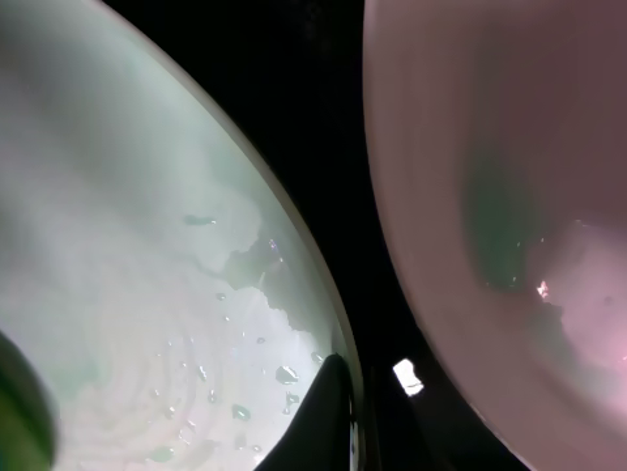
Query: Measured from the camera, is the surface at x=284, y=285 farther than the surface at x=448, y=46? Write 1 for yes and 0 for no.
Result: 1
Query: Distance of the droplet-covered plate seen at x=131, y=262 from the lens in millimeters?
Result: 100 mm or so.
Query: The surface at x=341, y=429 — depth in millimeters?
Result: Somewhere near 68 mm.
Query: How long would a straight line from the surface at x=448, y=46 to the droplet-covered plate seen at x=131, y=262 be in millimeters?
Result: roughly 80 mm
Query: Find the distance between the surface at x=163, y=427 and the camera. I need it in millimeters.
Result: Close to 115 mm.
Query: How far away from the viewer does the surface at x=534, y=353 sit in millimeters?
Result: 82 mm.
Query: How far apart are the surface at x=341, y=429 and the surface at x=284, y=285 in real space, point to point in millimeters?
Result: My estimate is 33 mm.
Query: Give me the range from the camera to the surface at x=227, y=360. I need it in millimeters.
Result: Close to 103 mm.
